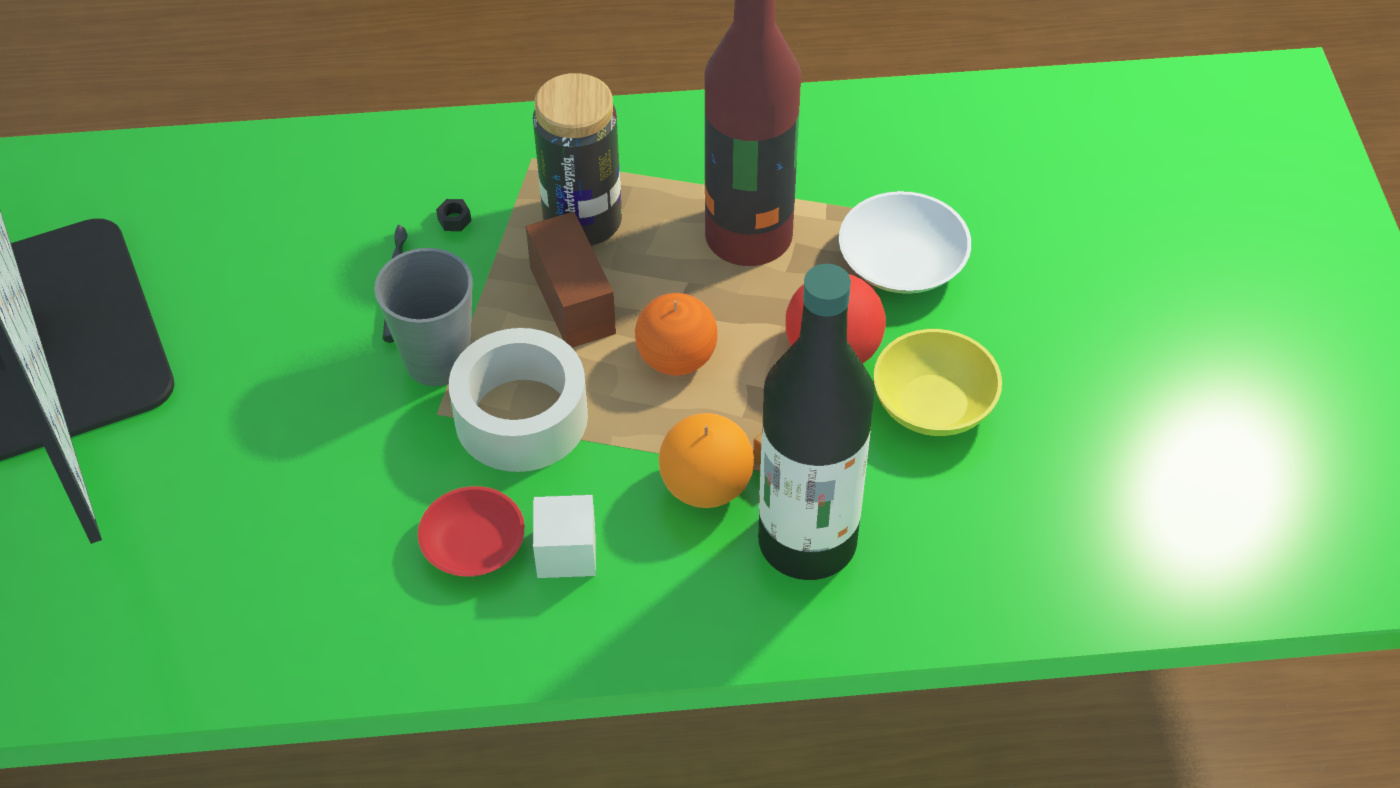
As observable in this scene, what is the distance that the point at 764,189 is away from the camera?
1545 millimetres

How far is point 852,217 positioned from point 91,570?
26.67 inches

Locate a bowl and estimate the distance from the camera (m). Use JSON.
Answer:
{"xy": [471, 531], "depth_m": 1.453}

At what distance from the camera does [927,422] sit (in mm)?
1514

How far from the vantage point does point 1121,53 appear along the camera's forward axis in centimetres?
284.4

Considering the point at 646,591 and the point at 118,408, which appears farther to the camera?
the point at 118,408

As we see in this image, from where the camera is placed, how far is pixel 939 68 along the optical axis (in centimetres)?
282.6

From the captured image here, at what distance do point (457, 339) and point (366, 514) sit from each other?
154mm

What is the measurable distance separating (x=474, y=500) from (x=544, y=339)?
143mm

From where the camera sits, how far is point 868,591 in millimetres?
1424

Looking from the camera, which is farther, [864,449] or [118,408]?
[118,408]

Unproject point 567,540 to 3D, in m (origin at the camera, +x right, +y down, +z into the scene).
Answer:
(-0.098, 0.108, 1.401)

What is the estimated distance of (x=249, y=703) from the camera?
1370mm

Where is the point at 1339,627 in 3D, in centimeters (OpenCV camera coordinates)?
(47.2, 17.2, 140.4)

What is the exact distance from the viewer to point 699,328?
1.508 metres

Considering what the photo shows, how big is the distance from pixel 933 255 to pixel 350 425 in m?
0.509

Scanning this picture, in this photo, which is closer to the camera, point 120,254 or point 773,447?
point 773,447

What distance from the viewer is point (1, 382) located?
1.534 metres
